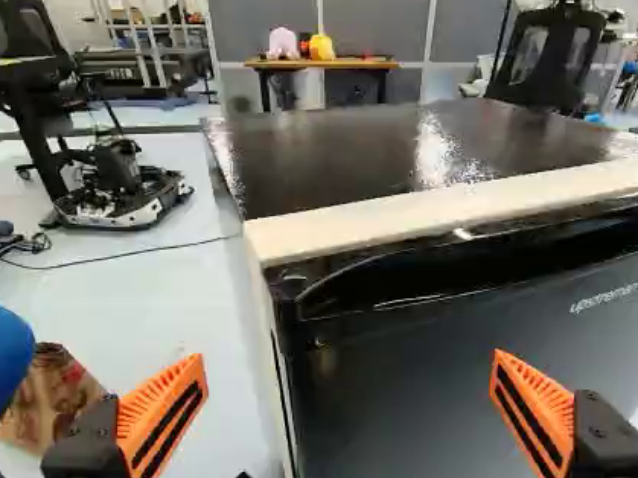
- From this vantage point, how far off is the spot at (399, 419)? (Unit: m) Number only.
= 0.22
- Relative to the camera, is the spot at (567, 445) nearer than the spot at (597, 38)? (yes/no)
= yes
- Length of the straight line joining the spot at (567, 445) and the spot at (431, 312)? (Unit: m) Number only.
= 0.09
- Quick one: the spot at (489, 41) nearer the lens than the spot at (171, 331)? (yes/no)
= no
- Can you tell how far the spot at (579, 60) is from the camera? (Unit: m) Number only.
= 1.55
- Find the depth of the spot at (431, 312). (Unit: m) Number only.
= 0.19
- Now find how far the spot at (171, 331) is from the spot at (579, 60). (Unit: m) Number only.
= 1.96
